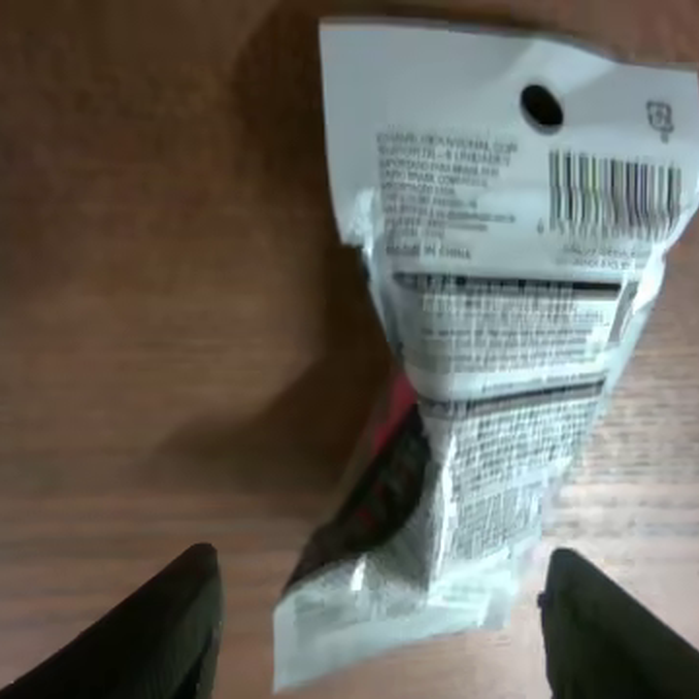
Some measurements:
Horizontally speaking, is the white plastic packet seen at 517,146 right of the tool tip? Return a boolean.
True
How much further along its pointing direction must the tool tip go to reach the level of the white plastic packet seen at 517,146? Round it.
Approx. 4 centimetres.
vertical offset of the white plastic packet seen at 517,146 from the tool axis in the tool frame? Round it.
The gripper should go 6 centimetres up.
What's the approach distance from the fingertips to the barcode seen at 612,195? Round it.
4 centimetres or so.
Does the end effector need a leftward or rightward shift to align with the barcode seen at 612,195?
Right!
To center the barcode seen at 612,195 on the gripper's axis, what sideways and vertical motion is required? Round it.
You'd move 4 centimetres right and 5 centimetres up.
